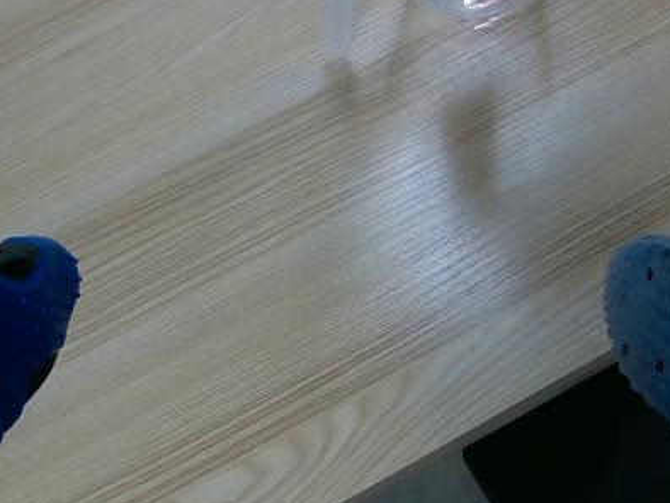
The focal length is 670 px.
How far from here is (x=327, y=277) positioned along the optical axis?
12.65 inches

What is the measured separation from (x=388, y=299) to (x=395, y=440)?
0.211ft

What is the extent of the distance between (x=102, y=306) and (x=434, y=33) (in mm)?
238

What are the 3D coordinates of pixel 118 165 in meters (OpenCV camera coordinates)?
(-0.125, -0.050, 0.378)

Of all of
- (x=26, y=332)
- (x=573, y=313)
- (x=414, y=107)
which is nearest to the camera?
(x=26, y=332)

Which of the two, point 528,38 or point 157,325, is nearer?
point 157,325

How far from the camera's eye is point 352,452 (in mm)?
280

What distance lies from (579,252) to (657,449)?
8.82 inches

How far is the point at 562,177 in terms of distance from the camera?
0.326m

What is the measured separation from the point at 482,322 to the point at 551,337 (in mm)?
29

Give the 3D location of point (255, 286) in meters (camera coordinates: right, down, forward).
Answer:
(-0.039, 0.017, 0.326)

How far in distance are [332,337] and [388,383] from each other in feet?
0.109

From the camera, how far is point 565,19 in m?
0.372

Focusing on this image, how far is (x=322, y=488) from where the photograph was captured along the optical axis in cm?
27.6

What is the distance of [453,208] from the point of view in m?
0.328

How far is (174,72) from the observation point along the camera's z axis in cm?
40.7

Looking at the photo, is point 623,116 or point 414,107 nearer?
point 623,116

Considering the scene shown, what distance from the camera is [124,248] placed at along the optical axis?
34.9cm

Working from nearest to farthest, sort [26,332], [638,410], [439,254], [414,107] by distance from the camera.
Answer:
[26,332], [439,254], [414,107], [638,410]

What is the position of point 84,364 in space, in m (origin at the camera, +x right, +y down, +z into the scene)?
(-0.123, 0.055, 0.320)

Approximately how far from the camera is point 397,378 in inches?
11.52

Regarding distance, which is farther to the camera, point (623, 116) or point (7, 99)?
point (7, 99)

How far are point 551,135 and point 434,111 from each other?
0.199 feet
